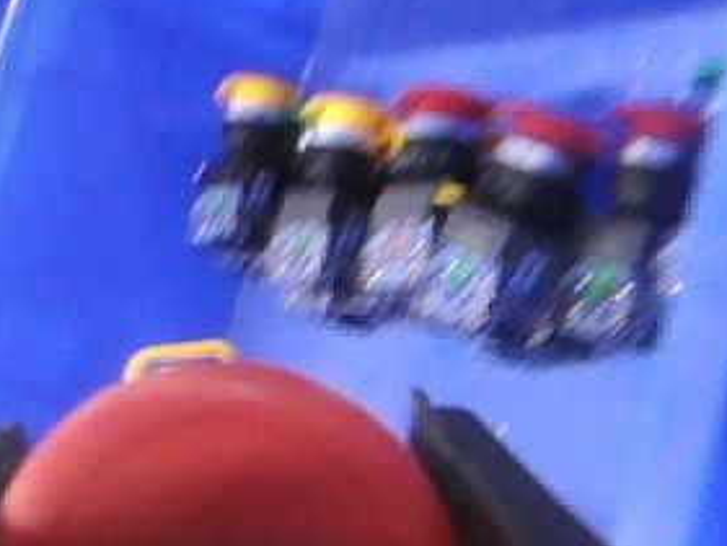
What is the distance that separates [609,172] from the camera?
1.454 feet

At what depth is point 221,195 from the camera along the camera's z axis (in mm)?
562

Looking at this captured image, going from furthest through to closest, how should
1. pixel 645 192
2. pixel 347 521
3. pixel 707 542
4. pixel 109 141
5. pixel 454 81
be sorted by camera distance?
pixel 109 141 → pixel 454 81 → pixel 645 192 → pixel 707 542 → pixel 347 521

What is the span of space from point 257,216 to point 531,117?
0.568 ft

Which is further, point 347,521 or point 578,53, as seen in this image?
point 578,53

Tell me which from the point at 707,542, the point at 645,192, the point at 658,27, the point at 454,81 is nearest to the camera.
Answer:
the point at 707,542

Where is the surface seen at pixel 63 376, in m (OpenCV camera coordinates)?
(-0.139, 0.049, 0.588)

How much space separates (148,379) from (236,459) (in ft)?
0.039

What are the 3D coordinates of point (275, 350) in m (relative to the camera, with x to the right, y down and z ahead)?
(-0.041, 0.036, 0.602)

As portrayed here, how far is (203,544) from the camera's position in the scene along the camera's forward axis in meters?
0.091

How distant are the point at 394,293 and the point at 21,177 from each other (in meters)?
0.201

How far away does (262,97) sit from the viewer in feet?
1.883

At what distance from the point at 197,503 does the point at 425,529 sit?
17 mm

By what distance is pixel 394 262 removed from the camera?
0.463 meters

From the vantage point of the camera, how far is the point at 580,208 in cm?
43.8

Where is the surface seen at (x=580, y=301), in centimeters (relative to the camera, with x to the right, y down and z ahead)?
(6.9, 0.9, 42.6)

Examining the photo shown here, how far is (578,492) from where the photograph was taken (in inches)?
17.45

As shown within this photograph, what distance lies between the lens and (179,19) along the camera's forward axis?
615 mm

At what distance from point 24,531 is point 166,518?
0.40 inches

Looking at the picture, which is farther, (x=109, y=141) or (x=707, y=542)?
(x=109, y=141)

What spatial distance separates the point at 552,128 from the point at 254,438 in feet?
1.131

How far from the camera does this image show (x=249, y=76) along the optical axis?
57.7 cm
